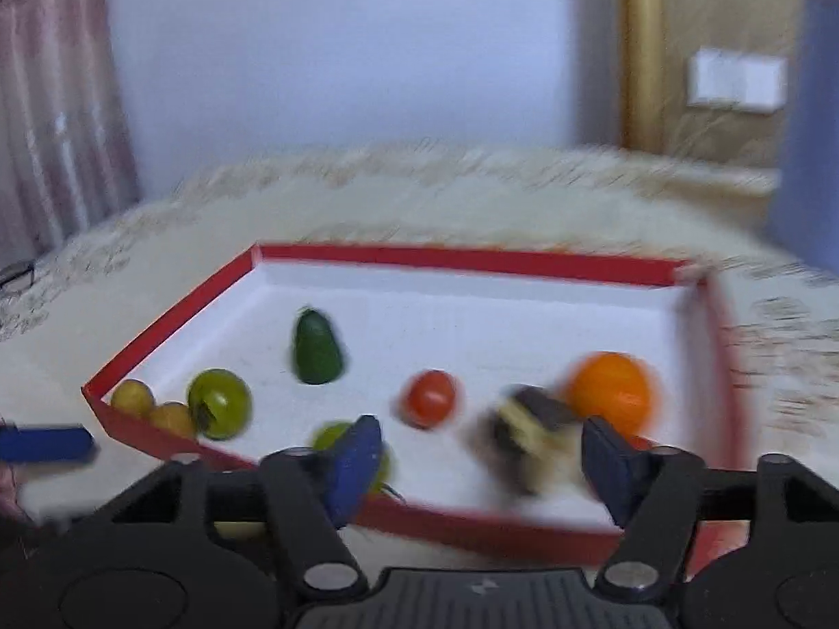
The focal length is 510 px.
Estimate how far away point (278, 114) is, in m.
1.00
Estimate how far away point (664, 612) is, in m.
0.05
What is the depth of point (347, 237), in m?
0.44
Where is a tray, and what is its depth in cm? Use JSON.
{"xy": [488, 532], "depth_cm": 15.7}
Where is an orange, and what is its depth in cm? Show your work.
Pixel: (610, 392)
Opposite edges: (573, 372), (655, 408)
Size in the image = sqrt((655 - 573)^2 + (408 - 372)^2) = 90 px
Actual size ≈ 3.8 cm
Distance = focal length * actual size / size in the image = 510 * 3.8 / 90 = 21.5 cm
